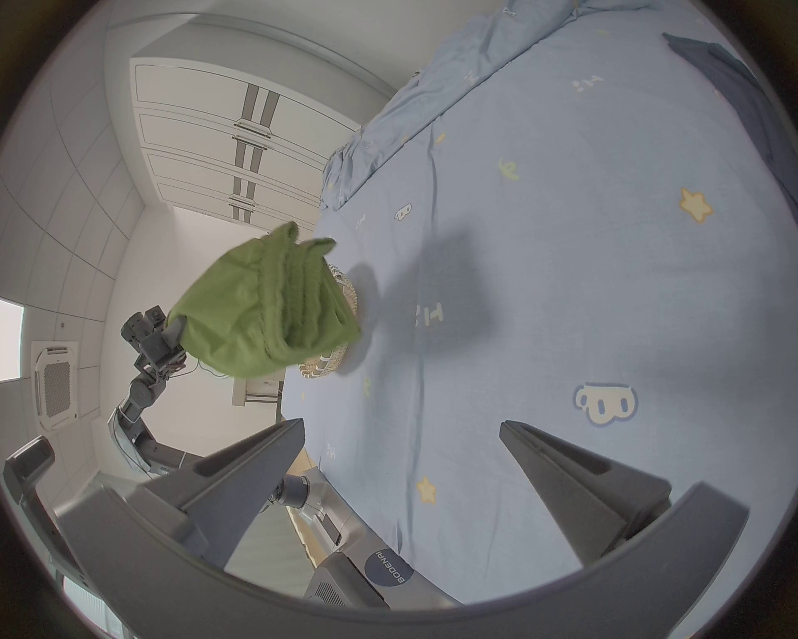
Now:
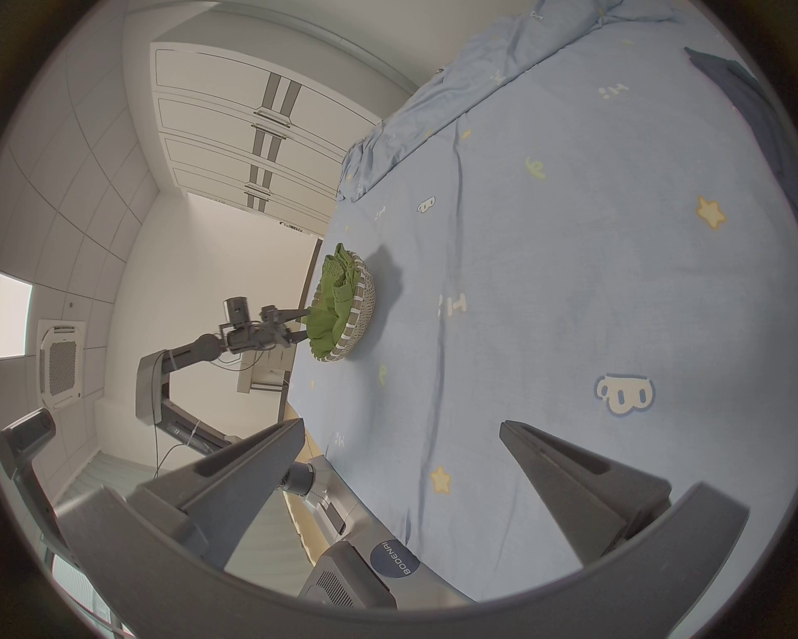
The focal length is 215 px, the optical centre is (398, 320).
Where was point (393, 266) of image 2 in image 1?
[374, 276]
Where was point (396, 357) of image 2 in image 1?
[378, 369]
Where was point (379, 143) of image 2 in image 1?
[358, 151]
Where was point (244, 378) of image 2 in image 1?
[238, 390]
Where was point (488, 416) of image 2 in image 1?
[468, 427]
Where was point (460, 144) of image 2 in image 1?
[435, 148]
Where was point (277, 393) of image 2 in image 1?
[272, 404]
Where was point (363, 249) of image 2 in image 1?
[345, 259]
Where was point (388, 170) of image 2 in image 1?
[367, 178]
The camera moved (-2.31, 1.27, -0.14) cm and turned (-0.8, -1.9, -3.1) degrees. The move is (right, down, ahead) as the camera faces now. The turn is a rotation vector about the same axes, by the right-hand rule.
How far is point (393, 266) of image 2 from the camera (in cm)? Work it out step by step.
Match in image 1: (374, 276)
Lens distortion: small
Without the rotation = (374, 276) rotated by (0.8, 1.9, 3.1) degrees = (384, 272)
Shift in x = 384 - 393 = -9 px, too small to triangulate
Estimated depth ≈ 46.3 cm
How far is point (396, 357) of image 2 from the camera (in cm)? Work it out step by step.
Match in image 1: (378, 369)
Lens distortion: small
Without the rotation = (378, 369) rotated by (0.8, 1.9, 3.1) degrees = (383, 365)
Shift in x = 383 - 396 = -13 px
Pixels from centre = 383 - 398 = -15 px
Depth = (focal length · move right - pixels from centre · move ahead) / shift = (215 · (-2.31) - (-15) · (-0.14)) / (-13) = (-496.65 - 2.1) / (-13) = -498.75 / (-13) = 38.4 cm
